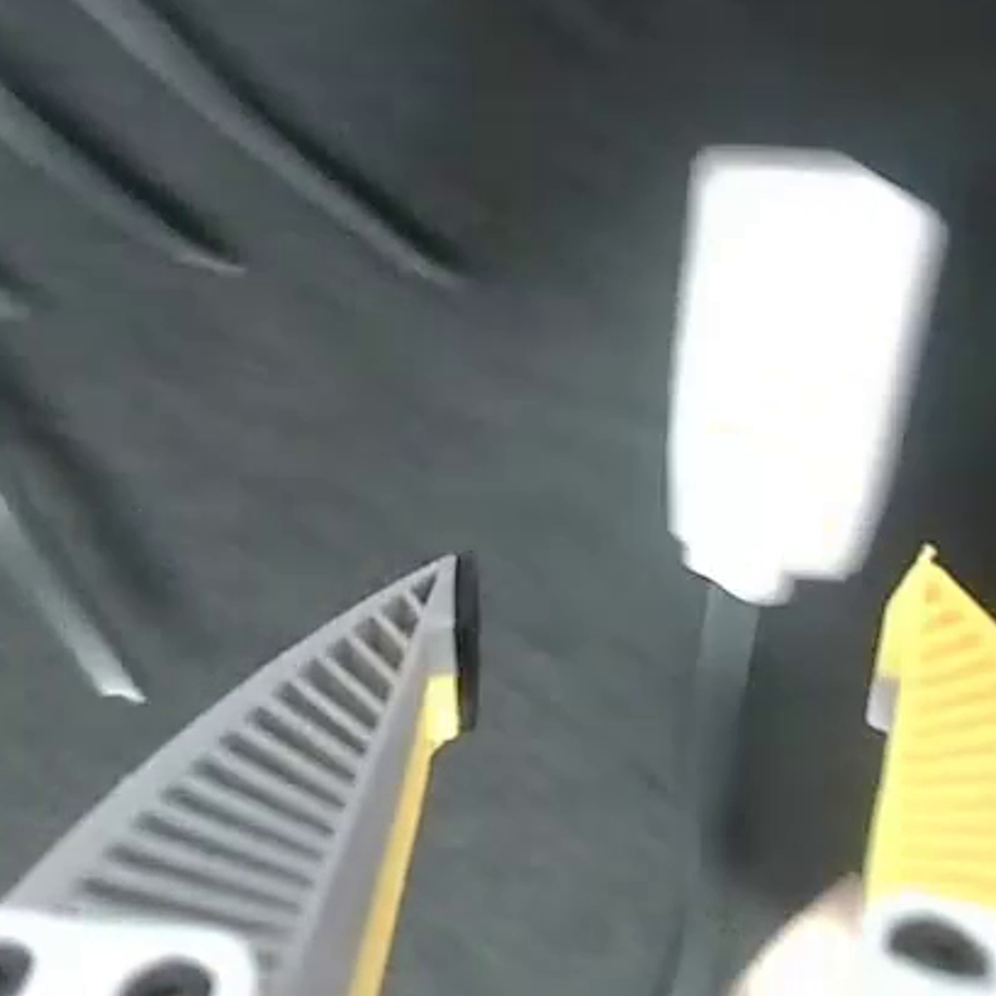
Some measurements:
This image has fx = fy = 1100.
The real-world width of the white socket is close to 0.035 metres.
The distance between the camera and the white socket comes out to 0.162 metres.
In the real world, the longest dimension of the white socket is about 0.069 metres.
